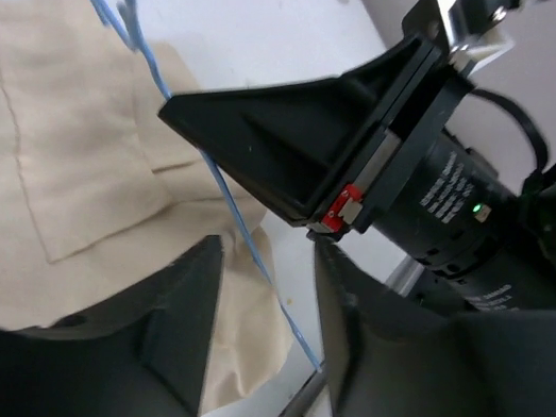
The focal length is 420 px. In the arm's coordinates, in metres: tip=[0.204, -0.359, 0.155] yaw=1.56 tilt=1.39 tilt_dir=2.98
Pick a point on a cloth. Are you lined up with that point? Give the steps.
Cloth: pixel (78, 195)
Going straight down, the gripper lands at: (152, 298)
Offset right in the picture: about -0.049 m
Offset up in the picture: about 0.046 m
Picture right, in the arm's axes = (cos(yaw), sin(yaw)) = (cos(1.56), sin(1.56)) = (0.011, 1.000)
Picture up, in the arm's axes = (-sin(yaw), cos(yaw)) = (-1.000, 0.011)
Move = offset right * picture right + offset up * picture up = -0.049 * (0.011, 1.000) + 0.046 * (-1.000, 0.011) = (-0.047, -0.048) m
New position = tip + move = (0.204, -0.359) + (-0.047, -0.048) = (0.157, -0.407) m
Length of the move = sqrt((-0.047)^2 + (-0.048)^2) = 0.067 m
Lined up (within 0.02 m)? 0.067 >= 0.02, so no
